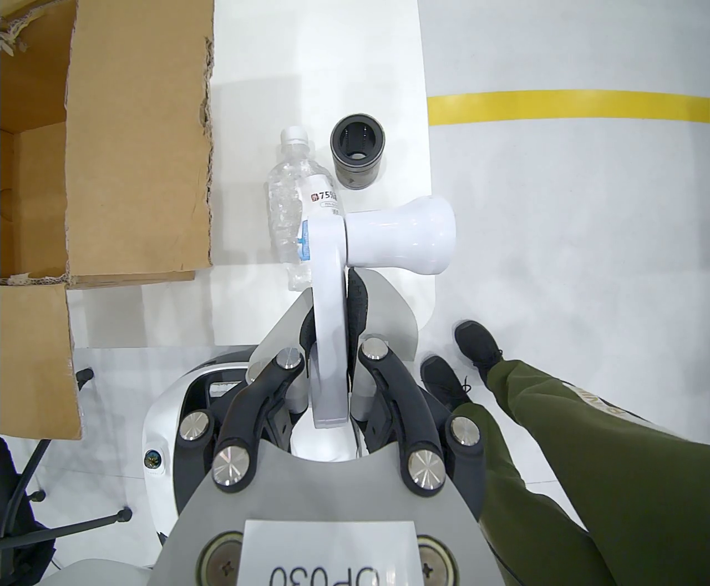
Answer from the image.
Guess how far the open box @ 139,139 is from the lens. [inches]
6.6

Guess how far point 575,249 is from the lens. [inches]
32.8

Guess how far the worktop @ 309,65 is from the lens. [inches]
12.3

Guess how far point 120,183 is from the lens. [inches]
6.8

